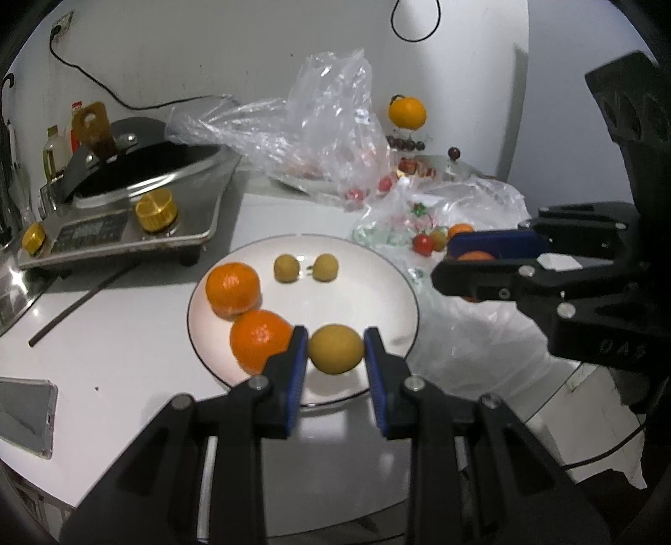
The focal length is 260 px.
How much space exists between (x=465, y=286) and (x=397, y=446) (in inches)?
4.24

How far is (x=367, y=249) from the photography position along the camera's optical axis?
0.247m

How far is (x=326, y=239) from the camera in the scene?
0.852 feet

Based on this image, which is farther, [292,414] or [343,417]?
[343,417]

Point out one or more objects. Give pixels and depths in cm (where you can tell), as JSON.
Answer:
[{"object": "phone", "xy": [25, 415]}, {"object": "white plate", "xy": [369, 268], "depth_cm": 24.0}, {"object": "induction cooker", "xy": [126, 210], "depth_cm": 20.5}]

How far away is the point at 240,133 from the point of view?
364 mm

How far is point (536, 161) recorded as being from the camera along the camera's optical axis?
0.513m

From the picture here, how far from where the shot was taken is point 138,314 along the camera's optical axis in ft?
0.639

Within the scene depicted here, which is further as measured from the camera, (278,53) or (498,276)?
(278,53)

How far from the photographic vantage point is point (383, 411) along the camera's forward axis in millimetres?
71

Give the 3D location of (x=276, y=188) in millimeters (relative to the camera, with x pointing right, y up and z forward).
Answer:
(-106, 154, 455)

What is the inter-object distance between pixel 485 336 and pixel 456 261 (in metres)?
0.141

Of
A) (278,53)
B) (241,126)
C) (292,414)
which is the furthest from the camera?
(278,53)

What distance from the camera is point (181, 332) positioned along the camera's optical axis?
0.620ft

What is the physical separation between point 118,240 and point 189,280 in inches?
3.56

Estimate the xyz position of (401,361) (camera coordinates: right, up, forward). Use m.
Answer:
(0.026, -0.035, 0.093)

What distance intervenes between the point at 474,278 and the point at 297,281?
0.169 m

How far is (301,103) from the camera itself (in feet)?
0.984
